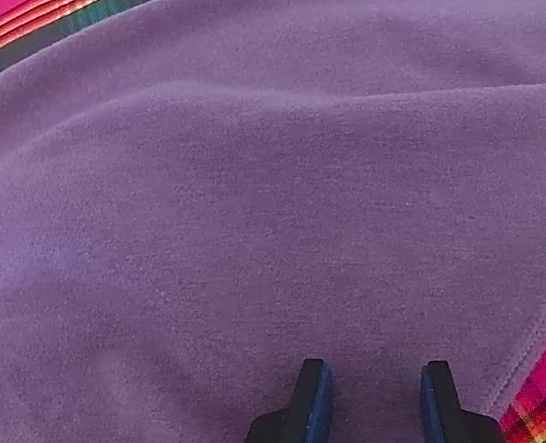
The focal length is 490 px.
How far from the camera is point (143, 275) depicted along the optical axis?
13.4 cm

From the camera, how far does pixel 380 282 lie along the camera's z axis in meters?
0.131

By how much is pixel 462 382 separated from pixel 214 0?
172 millimetres

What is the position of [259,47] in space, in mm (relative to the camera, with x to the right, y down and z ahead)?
(-7, -66, 178)

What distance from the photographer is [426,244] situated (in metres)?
0.135

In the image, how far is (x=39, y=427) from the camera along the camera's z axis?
0.383 ft

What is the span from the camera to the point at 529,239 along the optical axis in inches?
5.27

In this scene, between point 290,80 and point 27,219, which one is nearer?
point 27,219

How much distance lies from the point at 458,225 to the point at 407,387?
5.1cm

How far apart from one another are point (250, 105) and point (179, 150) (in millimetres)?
28

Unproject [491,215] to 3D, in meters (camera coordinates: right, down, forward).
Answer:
(0.067, -0.002, 0.138)

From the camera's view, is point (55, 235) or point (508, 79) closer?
point (55, 235)

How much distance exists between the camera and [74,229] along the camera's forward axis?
0.464ft

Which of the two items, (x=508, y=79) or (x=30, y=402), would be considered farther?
(x=508, y=79)

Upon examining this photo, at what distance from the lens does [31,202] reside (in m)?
0.148

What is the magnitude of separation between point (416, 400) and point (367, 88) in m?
0.106

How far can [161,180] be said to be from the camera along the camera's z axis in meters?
0.149
